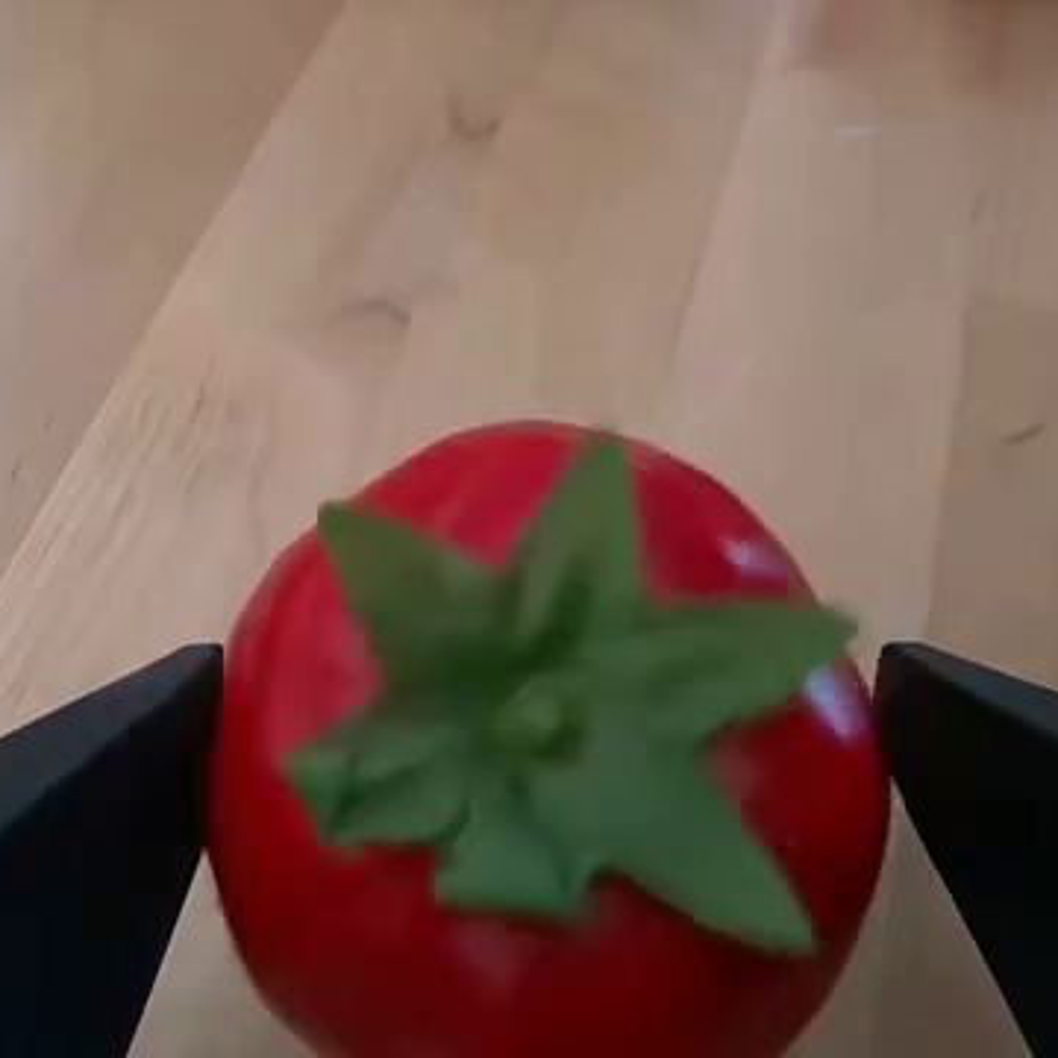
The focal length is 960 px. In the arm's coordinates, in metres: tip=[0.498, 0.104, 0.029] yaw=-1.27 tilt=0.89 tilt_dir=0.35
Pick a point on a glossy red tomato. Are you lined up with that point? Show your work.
Glossy red tomato: at (545, 768)
Going straight down, the gripper lands at: (554, 704)
Offset right in the image ≈ -0.002 m
Offset up in the image ≈ -0.016 m
Image right, in the arm's axes = (cos(yaw), sin(yaw)) = (cos(-1.27), sin(-1.27)) = (0.296, -0.955)
Image up, in the arm's axes = (-sin(yaw), cos(yaw)) = (0.955, 0.296)
Move = offset right × image right + offset up × image up = -0.002 × (0.296, -0.955) + (-0.016) × (0.955, 0.296) = (-0.016, -0.003) m
New position = tip + move = (0.498, 0.104) + (-0.016, -0.003) = (0.482, 0.101) m
Length of the move = √((-0.016)² + (-0.003)²) = 0.016 m
Lined up (within 0.02 m)? 0.016 < 0.02, so yes
